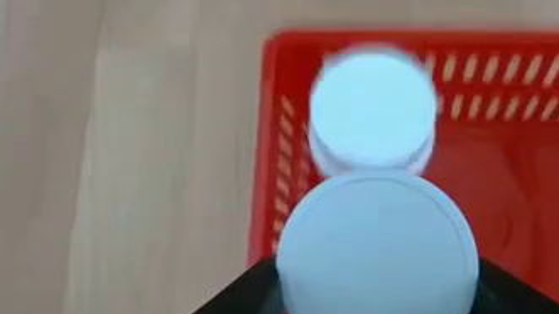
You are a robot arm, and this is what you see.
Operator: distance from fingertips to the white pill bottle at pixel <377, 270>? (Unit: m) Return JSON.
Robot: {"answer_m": 0.018}
